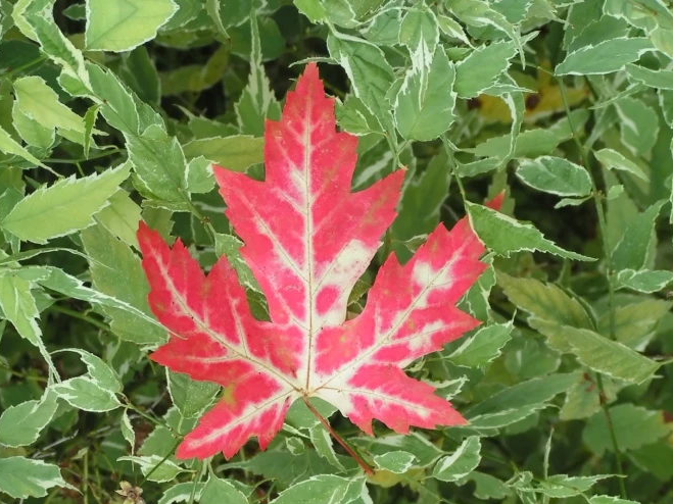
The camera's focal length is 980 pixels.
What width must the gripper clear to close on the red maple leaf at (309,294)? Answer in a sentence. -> That'd be about 95 millimetres.
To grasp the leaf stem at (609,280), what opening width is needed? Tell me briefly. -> The leaf stem at (609,280): about 2 millimetres.
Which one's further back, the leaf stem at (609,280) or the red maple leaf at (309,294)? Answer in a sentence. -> That would be the leaf stem.
